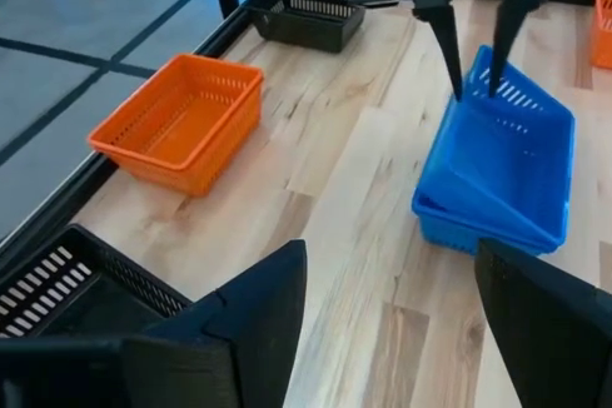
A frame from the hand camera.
Quick check: width of the orange basket at pixel (172, 134)? approximately 121 mm
Estimate the camera's range to the orange basket at pixel (172, 134). approximately 462 mm
